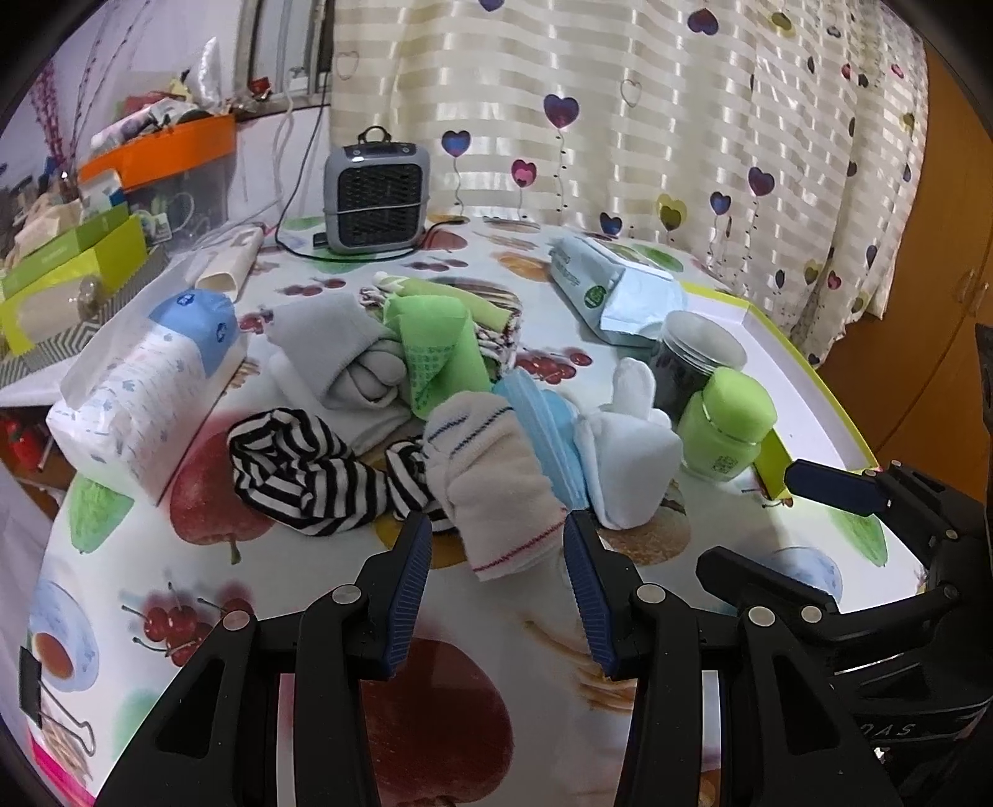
**Question:** Would the green lid need a longer hook than the blue-and-white tissue pack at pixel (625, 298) to pull it in to the camera?
**Answer:** No

**Question:** To slide the green lid toward the centre of the photo, which side of it should you push on, right or left?
**Answer:** Right

**Question:** If they were matching objects, which would take up more pixels in this wrist-camera shot, the green lid or the blue-and-white tissue pack?
**Answer:** The green lid

**Question:** To drag the green lid toward the centre of the photo, which way should it be pulled, left or right?
**Answer:** Left

